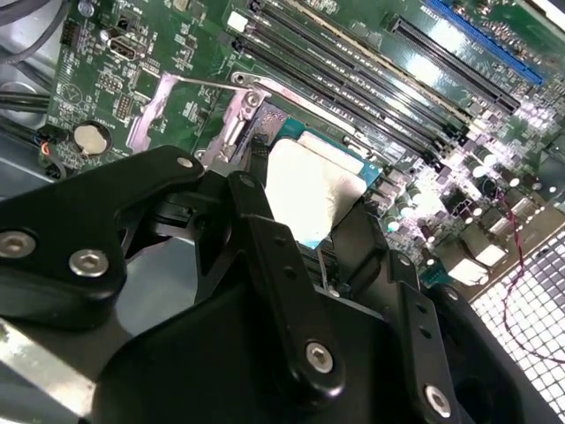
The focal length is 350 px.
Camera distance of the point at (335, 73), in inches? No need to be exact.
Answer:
Approximately 8 in
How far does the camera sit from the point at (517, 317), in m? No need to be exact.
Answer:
Approximately 0.22 m
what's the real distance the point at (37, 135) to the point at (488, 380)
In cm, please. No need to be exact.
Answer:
Approximately 25 cm
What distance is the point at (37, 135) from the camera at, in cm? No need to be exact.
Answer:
Approximately 21 cm
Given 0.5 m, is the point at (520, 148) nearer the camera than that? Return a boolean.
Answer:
True
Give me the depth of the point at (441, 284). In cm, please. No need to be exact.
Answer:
Approximately 11 cm
